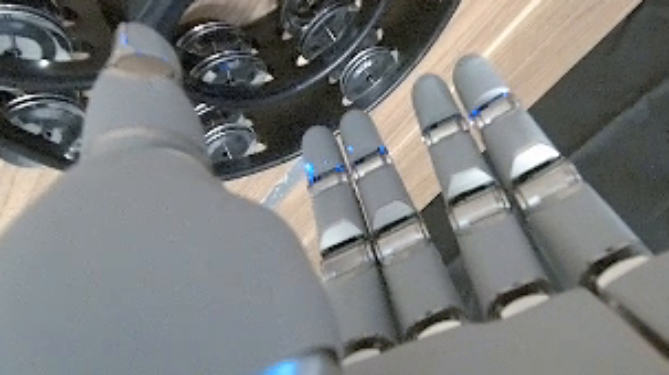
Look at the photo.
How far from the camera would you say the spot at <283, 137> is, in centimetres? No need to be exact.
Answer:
Its depth is about 28 cm.
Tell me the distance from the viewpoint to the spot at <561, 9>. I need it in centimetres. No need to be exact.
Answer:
Roughly 41 cm from the viewpoint.
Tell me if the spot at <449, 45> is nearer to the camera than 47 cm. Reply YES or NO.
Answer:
YES.
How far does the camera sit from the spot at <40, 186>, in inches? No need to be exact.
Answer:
The camera is 11 in from the spot at <40, 186>.
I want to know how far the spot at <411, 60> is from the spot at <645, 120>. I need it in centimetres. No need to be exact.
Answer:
33 cm
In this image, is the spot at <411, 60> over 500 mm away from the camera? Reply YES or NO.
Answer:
NO.
